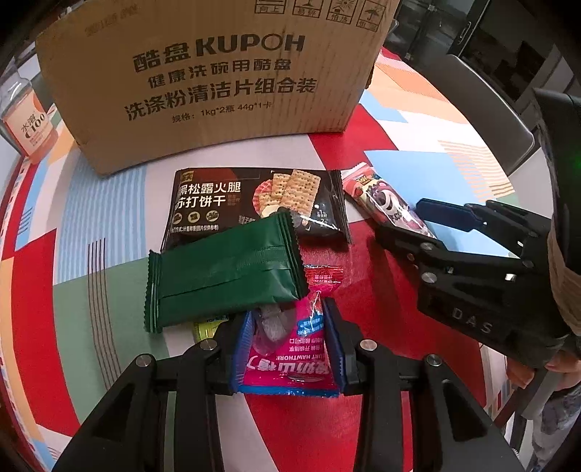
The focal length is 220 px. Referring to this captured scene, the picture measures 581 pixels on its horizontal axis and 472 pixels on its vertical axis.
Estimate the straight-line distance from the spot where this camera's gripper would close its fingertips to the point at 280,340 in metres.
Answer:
0.036

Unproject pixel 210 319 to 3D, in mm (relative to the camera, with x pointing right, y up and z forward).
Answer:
(-39, -36, 103)

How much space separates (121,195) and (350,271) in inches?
7.25

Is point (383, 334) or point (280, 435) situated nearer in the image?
point (280, 435)

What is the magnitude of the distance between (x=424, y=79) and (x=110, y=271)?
0.643 metres

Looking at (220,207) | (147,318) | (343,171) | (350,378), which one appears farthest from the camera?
(343,171)

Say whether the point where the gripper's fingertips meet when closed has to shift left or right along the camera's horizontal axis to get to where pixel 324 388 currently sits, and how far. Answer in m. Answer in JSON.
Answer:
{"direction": "right", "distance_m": 0.017}

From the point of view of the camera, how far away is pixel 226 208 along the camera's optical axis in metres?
0.129

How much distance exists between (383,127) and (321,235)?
174 mm

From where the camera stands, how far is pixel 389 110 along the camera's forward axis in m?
0.231

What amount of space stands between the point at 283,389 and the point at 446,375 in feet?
0.227

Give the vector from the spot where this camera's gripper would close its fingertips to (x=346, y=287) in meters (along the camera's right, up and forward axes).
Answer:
(0.038, 0.009, 0.008)

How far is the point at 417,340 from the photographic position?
0.428ft

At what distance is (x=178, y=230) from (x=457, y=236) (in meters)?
0.234

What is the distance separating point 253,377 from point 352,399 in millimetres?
69

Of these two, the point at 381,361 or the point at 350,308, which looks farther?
the point at 350,308

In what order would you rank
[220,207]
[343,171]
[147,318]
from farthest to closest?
1. [343,171]
2. [220,207]
3. [147,318]

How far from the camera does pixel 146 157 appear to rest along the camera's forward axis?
14.4 cm

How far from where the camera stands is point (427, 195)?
0.594 feet

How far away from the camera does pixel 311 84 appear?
0.420 ft

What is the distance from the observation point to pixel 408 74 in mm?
325

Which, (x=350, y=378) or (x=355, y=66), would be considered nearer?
(x=350, y=378)

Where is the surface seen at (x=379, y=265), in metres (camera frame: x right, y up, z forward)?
(0.064, -0.013, 0.147)

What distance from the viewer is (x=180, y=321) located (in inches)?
3.88

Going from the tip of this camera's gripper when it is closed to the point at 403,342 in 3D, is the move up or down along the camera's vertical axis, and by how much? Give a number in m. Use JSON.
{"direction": "down", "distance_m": 0.031}

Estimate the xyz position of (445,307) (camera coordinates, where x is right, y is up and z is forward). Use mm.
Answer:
(69, -26, 77)

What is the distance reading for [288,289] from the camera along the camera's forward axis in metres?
0.097
